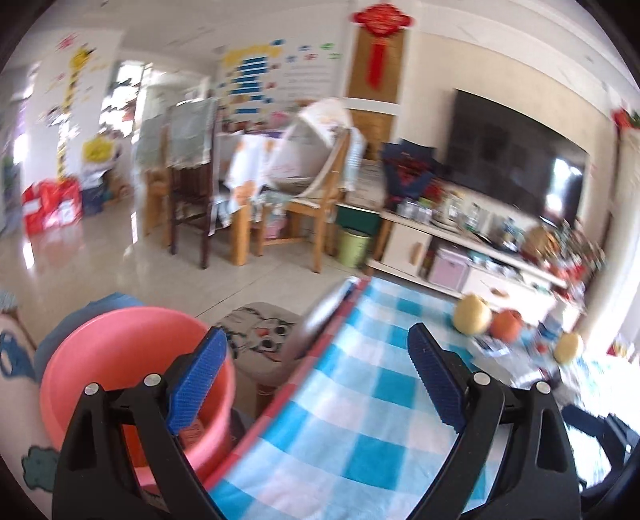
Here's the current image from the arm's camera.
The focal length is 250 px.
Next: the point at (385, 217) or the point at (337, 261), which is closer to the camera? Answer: The point at (385, 217)
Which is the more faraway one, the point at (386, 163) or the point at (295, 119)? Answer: The point at (386, 163)
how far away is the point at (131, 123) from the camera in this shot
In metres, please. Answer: ~2.50 m
